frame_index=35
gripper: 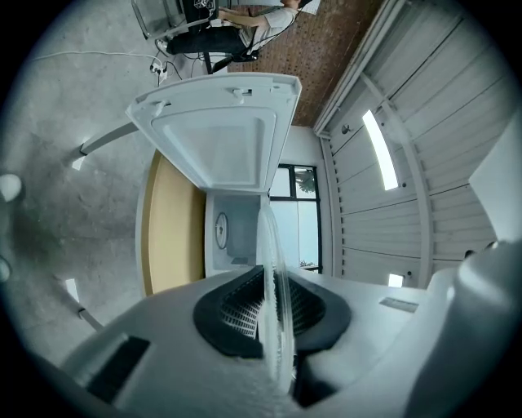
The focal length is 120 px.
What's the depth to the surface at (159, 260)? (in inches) 9
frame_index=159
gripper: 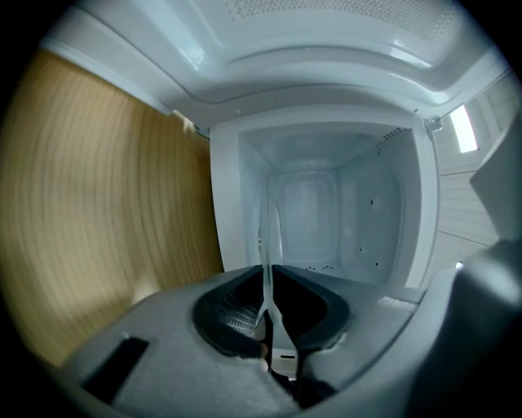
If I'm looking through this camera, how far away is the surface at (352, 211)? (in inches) 11
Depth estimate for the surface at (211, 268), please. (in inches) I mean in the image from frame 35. 16
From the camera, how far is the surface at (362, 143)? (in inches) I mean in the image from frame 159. 5
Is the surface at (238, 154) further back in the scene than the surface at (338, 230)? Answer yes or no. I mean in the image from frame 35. no
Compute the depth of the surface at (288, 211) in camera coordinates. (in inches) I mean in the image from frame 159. 15
